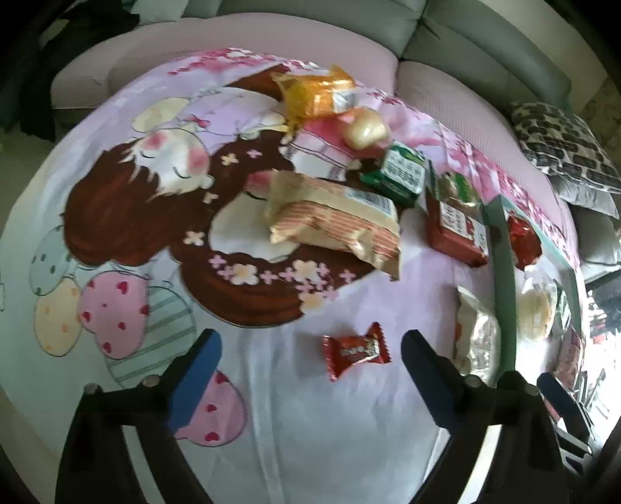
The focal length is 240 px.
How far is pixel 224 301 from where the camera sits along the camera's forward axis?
0.14m

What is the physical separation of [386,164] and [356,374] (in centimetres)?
16.8

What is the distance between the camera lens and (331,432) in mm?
124

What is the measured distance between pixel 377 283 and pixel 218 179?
0.15 metres

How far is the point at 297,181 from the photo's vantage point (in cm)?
14.6

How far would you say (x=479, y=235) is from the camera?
7.12 inches

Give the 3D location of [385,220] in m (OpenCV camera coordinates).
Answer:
(0.050, -0.031, 0.148)

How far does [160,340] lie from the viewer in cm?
12.0

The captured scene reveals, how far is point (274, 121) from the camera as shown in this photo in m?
0.20

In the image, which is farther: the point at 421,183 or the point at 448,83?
the point at 448,83

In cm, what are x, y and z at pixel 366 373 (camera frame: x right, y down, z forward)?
(3.8, 7.0, 14.3)

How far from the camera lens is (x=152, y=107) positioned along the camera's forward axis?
176 millimetres

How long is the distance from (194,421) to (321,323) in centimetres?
10.3

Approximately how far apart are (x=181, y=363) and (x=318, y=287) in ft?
0.33

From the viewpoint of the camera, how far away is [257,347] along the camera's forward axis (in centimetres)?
13.4

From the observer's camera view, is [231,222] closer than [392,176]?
Yes

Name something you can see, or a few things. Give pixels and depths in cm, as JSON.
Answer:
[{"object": "orange packet", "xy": [314, 93], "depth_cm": 17.3}, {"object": "small red candy", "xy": [355, 351], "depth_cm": 13.5}, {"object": "round bun", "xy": [365, 128], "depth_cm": 19.9}, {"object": "red packet", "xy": [456, 229], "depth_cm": 17.7}, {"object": "beige striped packet", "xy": [334, 221], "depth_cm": 13.6}, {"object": "green packet", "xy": [400, 175], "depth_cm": 18.3}]

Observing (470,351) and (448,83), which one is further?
(448,83)
